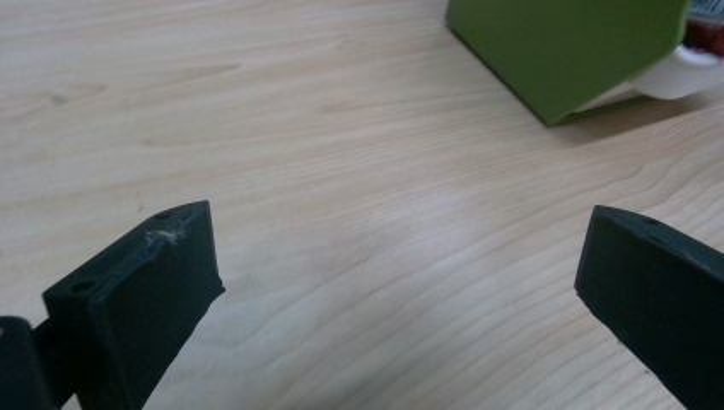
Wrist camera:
> The green cardboard box near (569, 52): more than 30 centimeters from the lens or not? Reply YES or NO.
NO
> Give me the depth of the spot at (489, 98).
~22.4 centimeters
> What's the camera depth reading for the spot at (415, 24)?
~26.8 centimeters
> What's the camera depth reading for the spot at (595, 197)?
~18.5 centimeters
> For this image, determine the depth of the spot at (205, 55).
~22.4 centimeters
> What's the camera's distance to the spot at (420, 96)?
~21.9 centimeters
